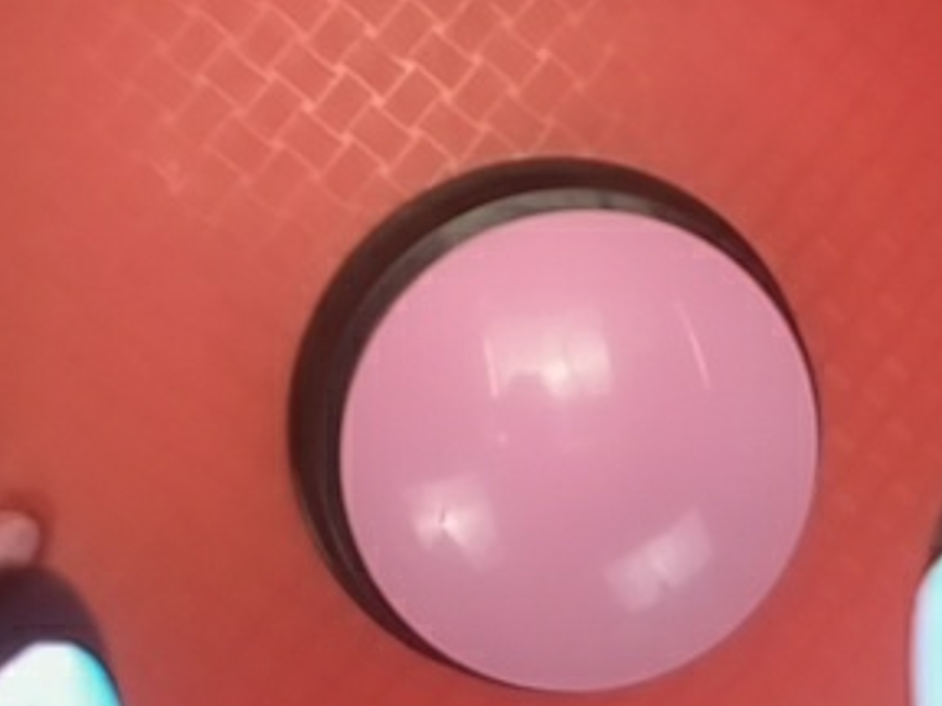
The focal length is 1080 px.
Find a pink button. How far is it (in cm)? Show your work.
Location: (577, 413)
Edge pixels: (578, 210), (578, 688)
Span in the image = 688 - 210 = 478 px
True span ≈ 6.9 cm
Depth = focal length * true span / span in the image = 1080 * 6.9 / 478 = 15.6 cm
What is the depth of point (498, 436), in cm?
15.1
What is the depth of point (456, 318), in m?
0.151
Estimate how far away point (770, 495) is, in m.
0.159
